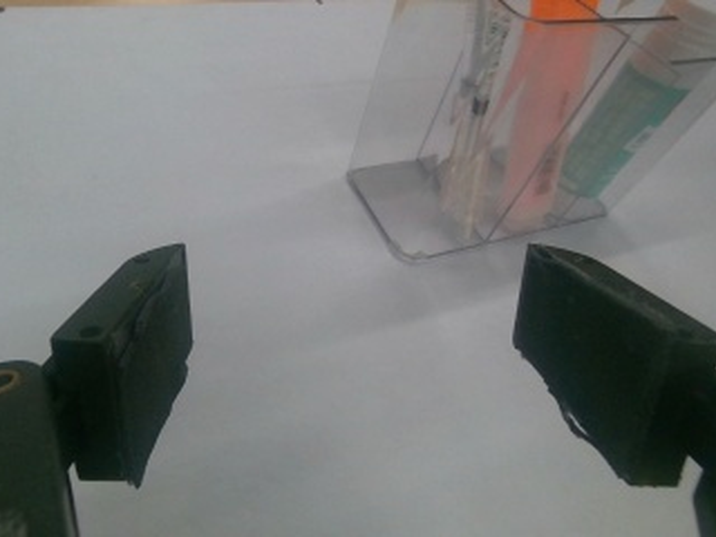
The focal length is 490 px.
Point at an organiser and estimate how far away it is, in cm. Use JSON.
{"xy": [547, 124], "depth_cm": 15.9}
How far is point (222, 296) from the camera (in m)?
0.178
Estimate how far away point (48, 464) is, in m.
0.050
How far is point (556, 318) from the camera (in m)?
0.088
